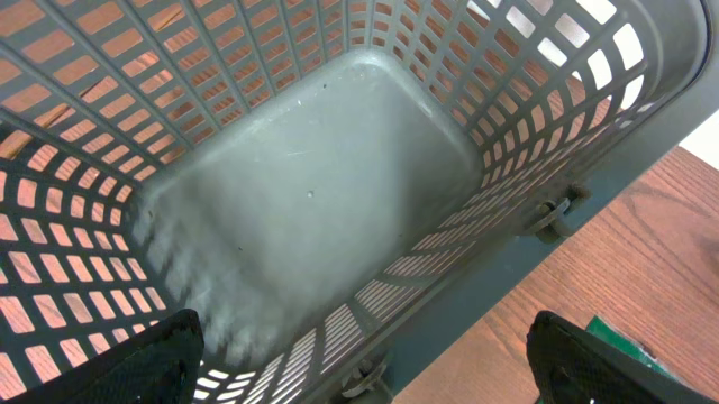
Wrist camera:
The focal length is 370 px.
Distance from the end of the fingers to the grey basket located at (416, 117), please. No need to be exact.
14 inches.
